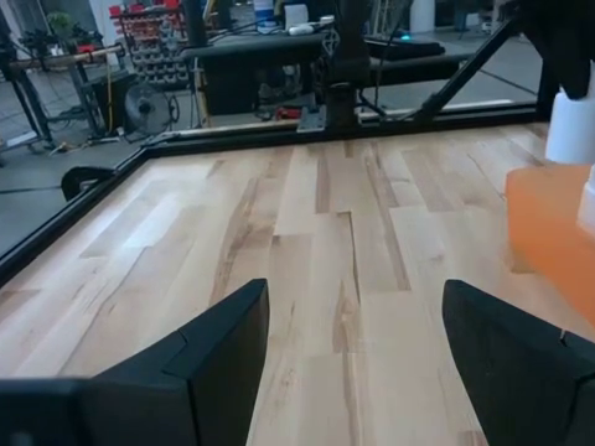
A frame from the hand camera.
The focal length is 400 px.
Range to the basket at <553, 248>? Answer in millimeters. 298 mm.
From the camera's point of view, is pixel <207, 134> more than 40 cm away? yes
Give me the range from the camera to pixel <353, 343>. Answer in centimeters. About 29.4 cm.
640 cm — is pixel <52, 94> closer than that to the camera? yes
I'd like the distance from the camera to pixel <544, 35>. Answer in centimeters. I'd say 27.3 cm.
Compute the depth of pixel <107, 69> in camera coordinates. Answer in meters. 2.934 m from the camera.
